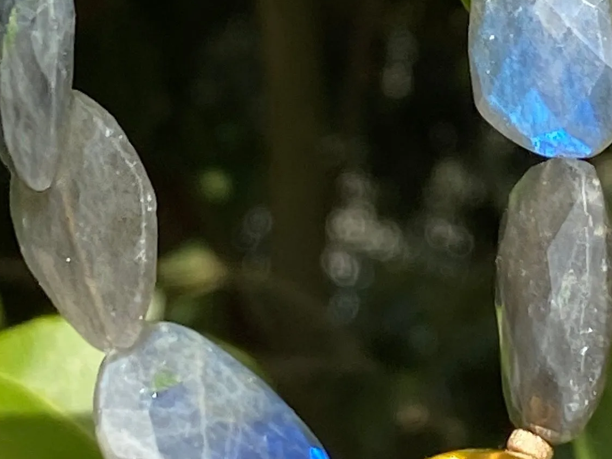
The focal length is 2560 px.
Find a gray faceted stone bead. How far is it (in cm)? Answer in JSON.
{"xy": [21, 24], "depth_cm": 19.2}
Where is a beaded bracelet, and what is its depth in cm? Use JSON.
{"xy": [103, 183], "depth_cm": 19.9}
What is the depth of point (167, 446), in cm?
19.5
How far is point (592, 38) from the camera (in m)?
0.191
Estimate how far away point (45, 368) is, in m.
0.256
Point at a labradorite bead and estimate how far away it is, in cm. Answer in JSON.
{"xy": [557, 298], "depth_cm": 20.2}
